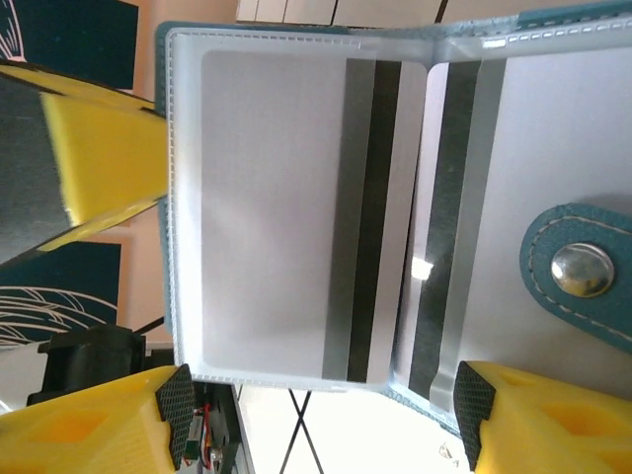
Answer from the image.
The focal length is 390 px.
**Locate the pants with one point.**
I can't find the pants in this picture.

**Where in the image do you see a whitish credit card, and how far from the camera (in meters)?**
column 297, row 197, 0.10 meters

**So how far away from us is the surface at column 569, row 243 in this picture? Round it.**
0.08 meters.

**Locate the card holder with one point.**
column 268, row 211

